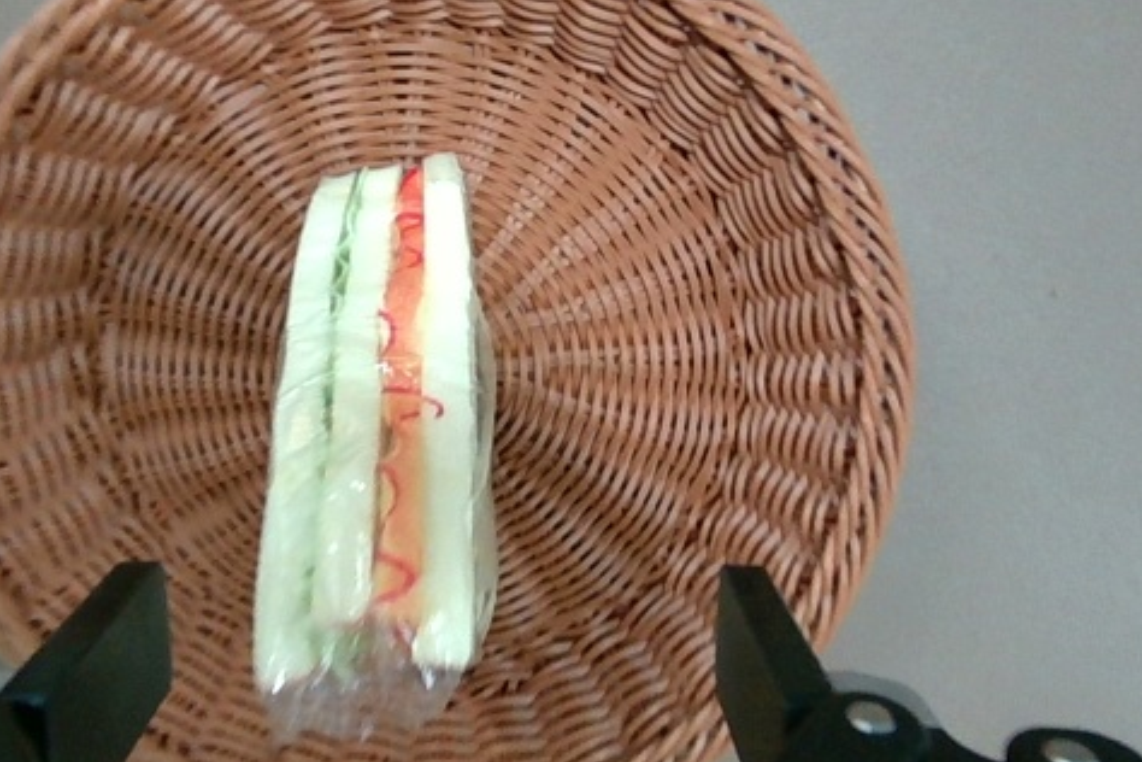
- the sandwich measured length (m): 0.145
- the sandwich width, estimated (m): 0.054
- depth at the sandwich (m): 0.223
